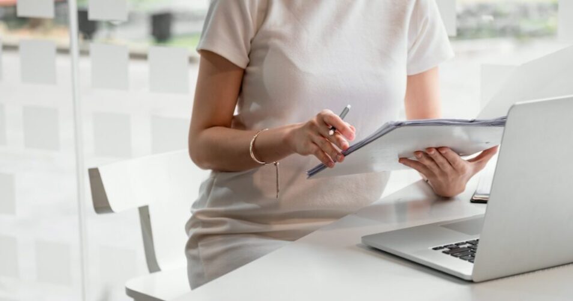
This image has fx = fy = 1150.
Compared with the gold bracelet @ <261, 162>, is the laptop keyboard @ <460, 250> farther from the camera? (yes/no)
No
which is nearer, the white paper sheet @ <411, 142> or pixel <172, 253>
white paper sheet @ <411, 142>
Is the camera more than 0.8 meters away from pixel <306, 185>? (yes/no)
Yes
